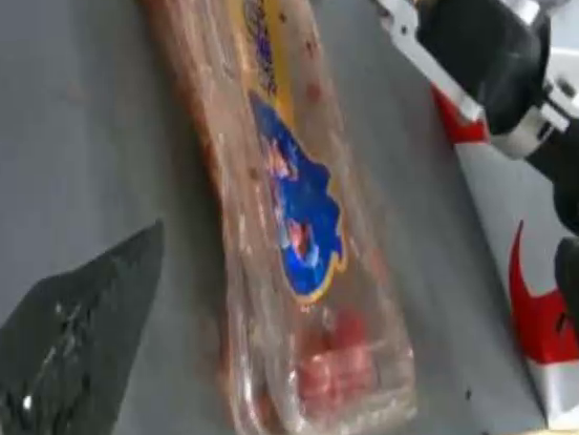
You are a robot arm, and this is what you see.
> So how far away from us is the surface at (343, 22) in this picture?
42.6 centimeters
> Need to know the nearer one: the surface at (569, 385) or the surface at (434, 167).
the surface at (569, 385)
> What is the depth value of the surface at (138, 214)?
19.8 centimeters
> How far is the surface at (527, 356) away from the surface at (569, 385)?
3.6 centimeters
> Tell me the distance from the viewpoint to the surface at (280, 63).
22.7 centimeters
